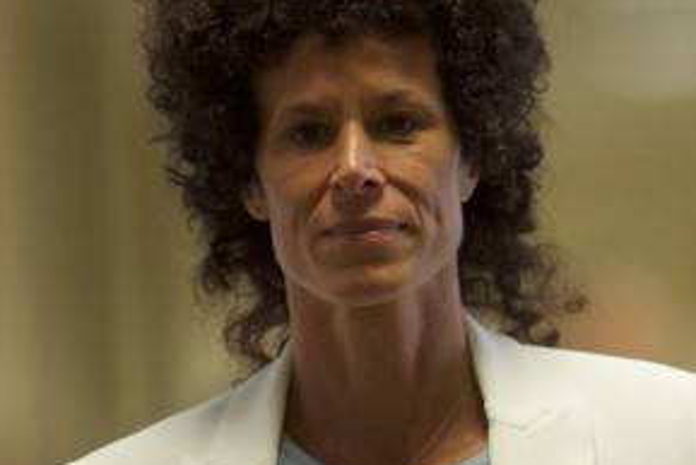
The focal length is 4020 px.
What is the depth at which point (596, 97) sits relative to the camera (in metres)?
5.47

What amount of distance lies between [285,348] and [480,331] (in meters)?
0.31

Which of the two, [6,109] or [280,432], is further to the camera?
[6,109]

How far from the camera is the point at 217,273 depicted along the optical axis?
177 inches

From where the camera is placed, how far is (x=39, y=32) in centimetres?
567

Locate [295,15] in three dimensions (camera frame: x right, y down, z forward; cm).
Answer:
(-5, -22, 400)

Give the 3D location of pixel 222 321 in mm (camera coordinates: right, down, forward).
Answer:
(-178, 127, 5711)

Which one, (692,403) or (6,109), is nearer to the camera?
(692,403)

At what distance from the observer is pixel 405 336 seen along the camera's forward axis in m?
4.12

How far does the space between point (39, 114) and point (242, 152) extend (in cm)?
151

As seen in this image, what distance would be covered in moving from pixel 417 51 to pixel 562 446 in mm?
422

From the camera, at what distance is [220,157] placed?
422 centimetres

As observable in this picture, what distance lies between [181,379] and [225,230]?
3.98 ft

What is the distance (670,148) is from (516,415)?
1.46 meters

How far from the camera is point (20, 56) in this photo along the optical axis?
5.66m

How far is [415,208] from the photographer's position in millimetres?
3940

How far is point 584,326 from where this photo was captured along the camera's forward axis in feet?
18.1

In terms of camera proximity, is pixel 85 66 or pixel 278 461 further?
pixel 85 66

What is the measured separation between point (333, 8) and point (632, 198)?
154 centimetres

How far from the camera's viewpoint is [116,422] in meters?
5.62

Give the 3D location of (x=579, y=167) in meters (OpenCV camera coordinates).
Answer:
(0.31, -0.09, 5.48)
